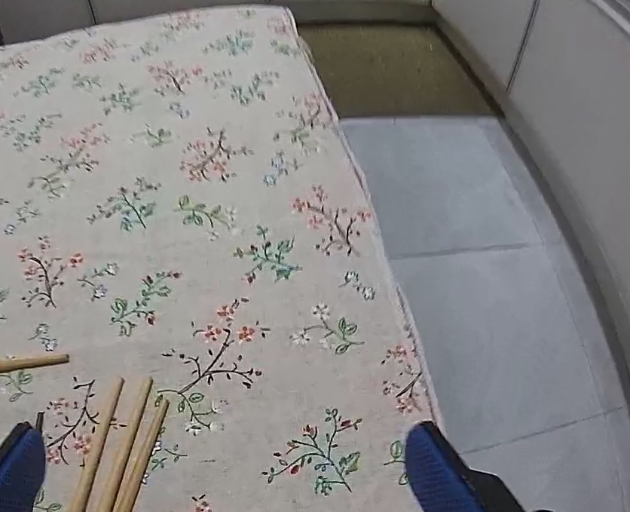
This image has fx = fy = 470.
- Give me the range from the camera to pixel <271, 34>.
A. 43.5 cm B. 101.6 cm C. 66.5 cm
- A
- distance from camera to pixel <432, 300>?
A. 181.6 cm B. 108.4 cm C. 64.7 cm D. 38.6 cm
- C
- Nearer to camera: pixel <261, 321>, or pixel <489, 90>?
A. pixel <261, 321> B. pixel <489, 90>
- A
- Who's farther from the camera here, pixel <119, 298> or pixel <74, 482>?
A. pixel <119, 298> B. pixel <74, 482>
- A
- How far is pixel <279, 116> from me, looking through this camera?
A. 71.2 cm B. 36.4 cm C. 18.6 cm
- B
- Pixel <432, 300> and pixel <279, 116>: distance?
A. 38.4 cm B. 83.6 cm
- A
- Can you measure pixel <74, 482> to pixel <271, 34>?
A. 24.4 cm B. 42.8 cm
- B
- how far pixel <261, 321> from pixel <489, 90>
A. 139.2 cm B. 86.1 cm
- B
